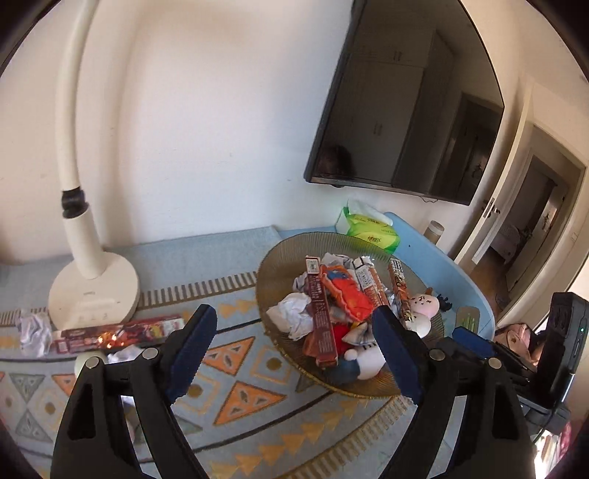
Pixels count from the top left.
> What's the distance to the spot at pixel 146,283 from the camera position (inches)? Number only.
10.9
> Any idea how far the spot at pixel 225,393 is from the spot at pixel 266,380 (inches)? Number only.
2.0
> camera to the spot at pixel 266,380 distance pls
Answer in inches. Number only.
8.9
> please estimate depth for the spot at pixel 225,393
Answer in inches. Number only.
7.9
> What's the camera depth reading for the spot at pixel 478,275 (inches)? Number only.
88.0
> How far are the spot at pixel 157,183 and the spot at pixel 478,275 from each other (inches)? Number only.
131.4
